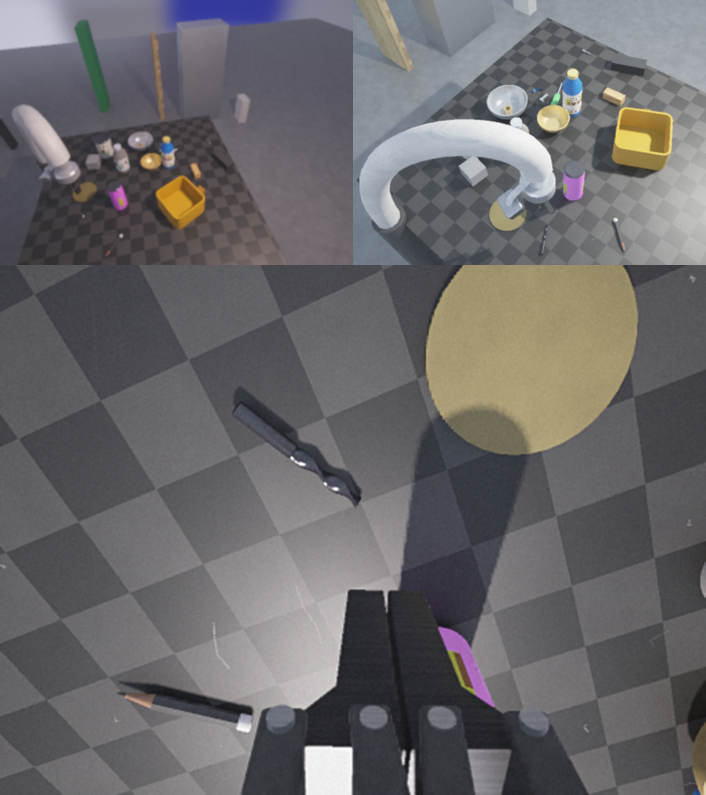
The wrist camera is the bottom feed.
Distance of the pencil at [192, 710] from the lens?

Close to 28.6 centimeters.

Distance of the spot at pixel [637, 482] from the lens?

Close to 23.6 centimeters.

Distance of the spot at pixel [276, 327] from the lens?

Close to 20.1 centimeters.

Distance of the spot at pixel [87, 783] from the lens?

Close to 32.4 centimeters.

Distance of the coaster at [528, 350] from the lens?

Close to 20.4 centimeters.

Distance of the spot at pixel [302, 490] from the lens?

Close to 23.4 centimeters.

